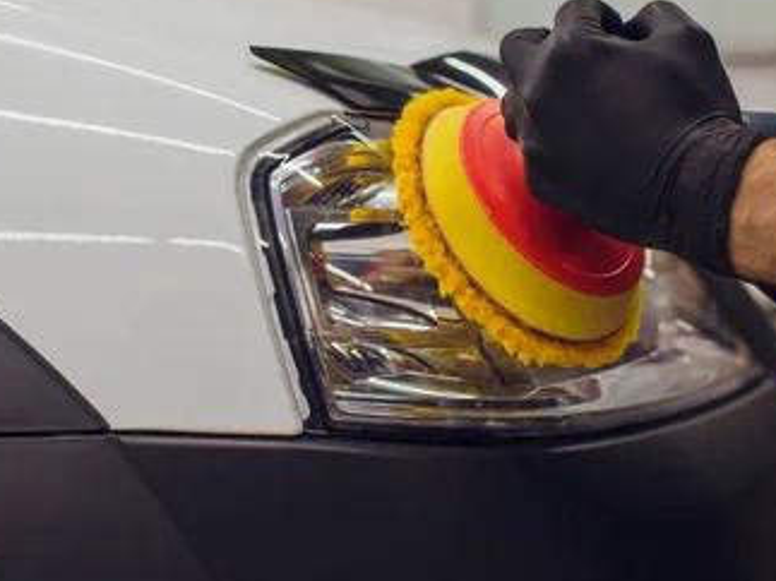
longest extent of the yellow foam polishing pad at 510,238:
180mm
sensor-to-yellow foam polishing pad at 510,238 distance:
862mm
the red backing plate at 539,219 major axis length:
126mm
